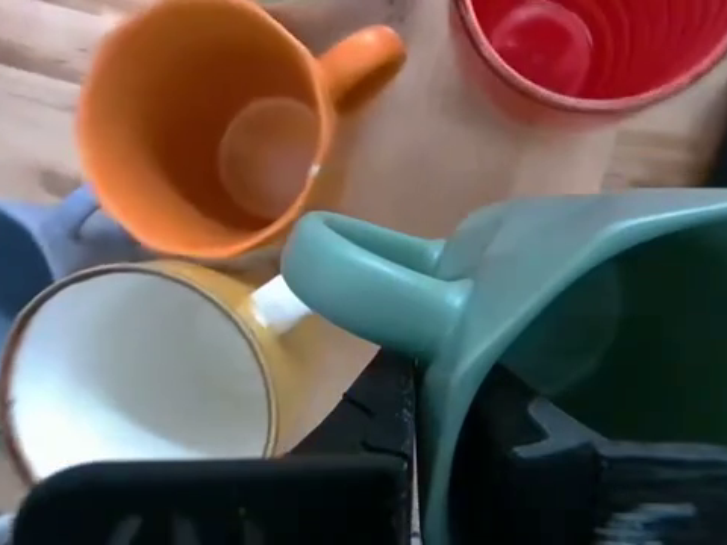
The distance from the camera to the green handled ceramic mug at (629, 348) comes out to 13.2 centimeters.
The Euclidean distance from the green handled ceramic mug at (629, 348) to the surface at (126, 156) measures 18.2 centimeters.
Relative to the camera, the surface at (665, 126) sits at a depth of 27.3 centimeters.
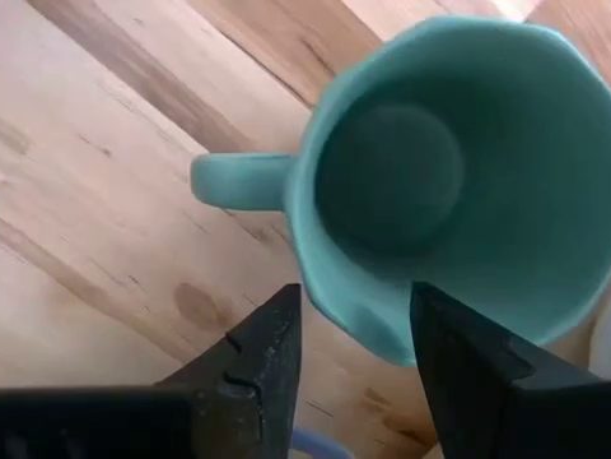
The distance from the camera to the green mug at (465, 179) comes out to 17.7 centimeters.
The Euclidean distance from the surface at (407, 147) to the green mug at (465, 179) measures 2.9 centimeters.
Relative to the camera, the surface at (326, 378) sits at a depth of 22.0 centimeters.
